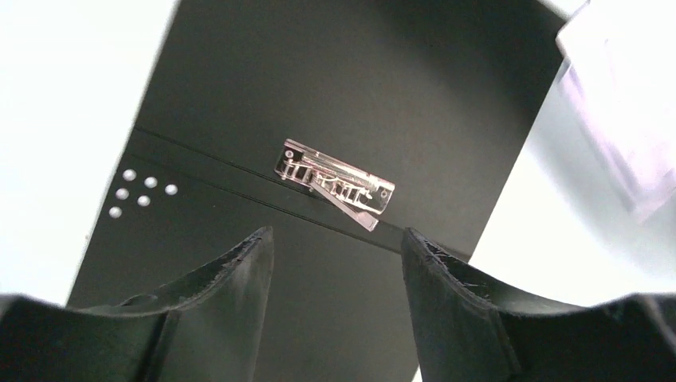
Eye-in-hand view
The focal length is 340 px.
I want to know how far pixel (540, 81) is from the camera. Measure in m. The depth is 0.31m.
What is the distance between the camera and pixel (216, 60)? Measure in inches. Estimated at 10in.
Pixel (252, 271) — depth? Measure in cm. About 11cm from the camera.
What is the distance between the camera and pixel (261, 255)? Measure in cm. Roughly 12cm from the viewpoint.
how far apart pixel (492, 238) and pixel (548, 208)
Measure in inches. The distance is about 3in.
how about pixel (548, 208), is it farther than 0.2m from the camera Yes
